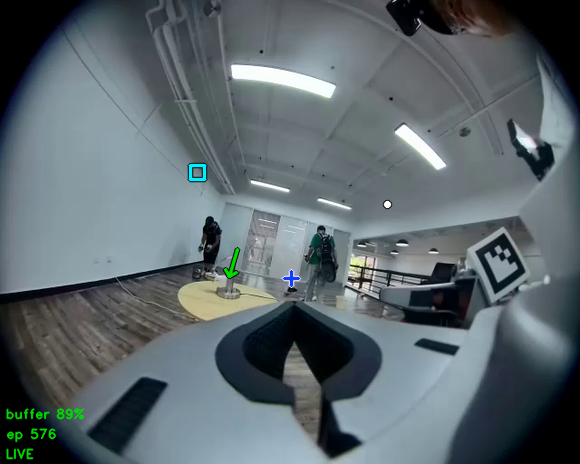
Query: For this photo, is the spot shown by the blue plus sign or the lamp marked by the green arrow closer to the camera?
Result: the lamp marked by the green arrow
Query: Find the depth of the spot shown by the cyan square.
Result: 296 centimeters
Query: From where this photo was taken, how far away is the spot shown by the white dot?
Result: 411 centimeters
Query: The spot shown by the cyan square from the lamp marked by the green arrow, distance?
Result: 354 centimeters
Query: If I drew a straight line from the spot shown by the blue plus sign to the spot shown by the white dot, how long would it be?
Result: 442 centimeters
